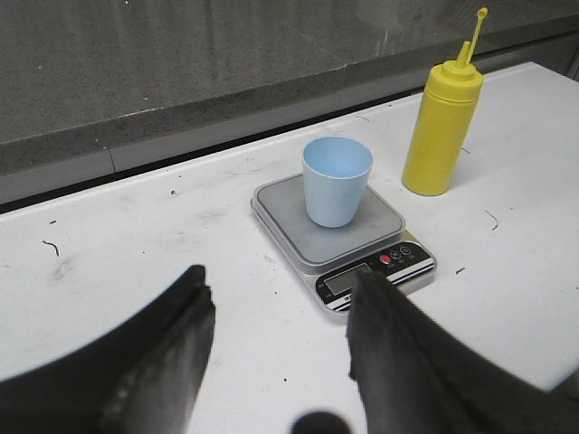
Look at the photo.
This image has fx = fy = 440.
Q: If the bottle at pixel (453,86) were in the middle of the frame, which direction, right or left, would the camera turn to put the cup there instead?
Options: right | left
A: left
Q: Hooking the bottle at pixel (453,86) and towing it rightward across the picture would take it which way, away from the centre or toward the centre?
Options: toward the centre | away from the centre
A: away from the centre
